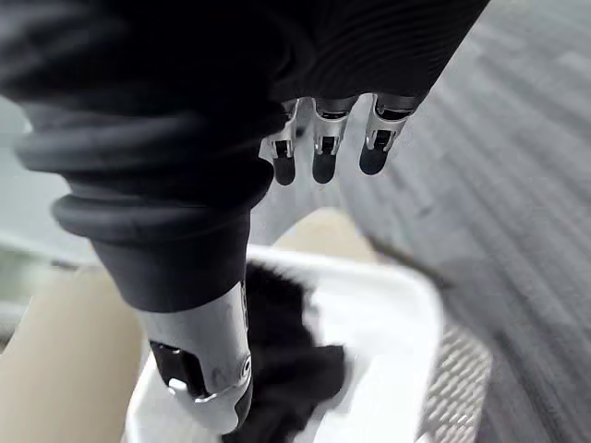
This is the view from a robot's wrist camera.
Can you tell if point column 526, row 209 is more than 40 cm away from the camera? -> yes
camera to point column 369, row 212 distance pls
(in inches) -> I'd say 37.6 in.
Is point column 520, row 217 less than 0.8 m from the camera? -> yes
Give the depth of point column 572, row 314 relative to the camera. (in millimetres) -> The camera is 479 mm from point column 572, row 314.
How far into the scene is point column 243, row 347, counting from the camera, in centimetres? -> 7.2 cm or so.
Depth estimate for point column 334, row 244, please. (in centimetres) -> 38.6 cm from the camera.
